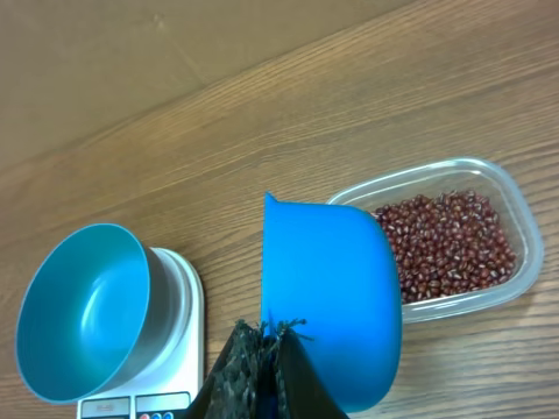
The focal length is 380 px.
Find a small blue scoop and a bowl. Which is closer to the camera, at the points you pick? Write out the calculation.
Small blue scoop: pixel (330, 283), depth ≈ 10.4 cm
Bowl: pixel (94, 326), depth ≈ 42.4 cm
Compare the depths: 10.4 < 42.4
Answer: small blue scoop
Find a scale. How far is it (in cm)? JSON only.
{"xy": [156, 395], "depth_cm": 37.9}
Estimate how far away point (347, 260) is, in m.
0.11
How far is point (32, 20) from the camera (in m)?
0.46
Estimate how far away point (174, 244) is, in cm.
47.4
